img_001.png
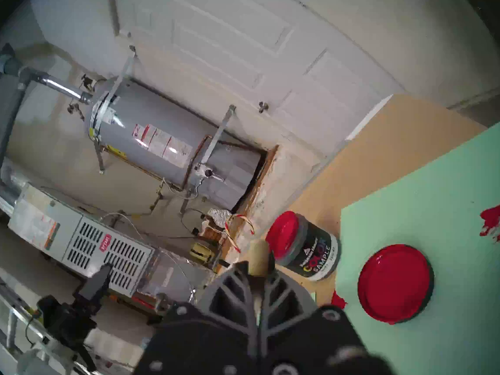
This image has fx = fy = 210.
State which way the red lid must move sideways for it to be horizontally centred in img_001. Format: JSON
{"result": "left"}
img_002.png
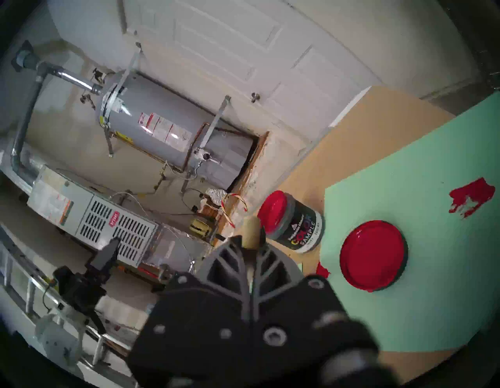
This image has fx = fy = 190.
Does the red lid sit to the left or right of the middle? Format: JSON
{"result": "right"}
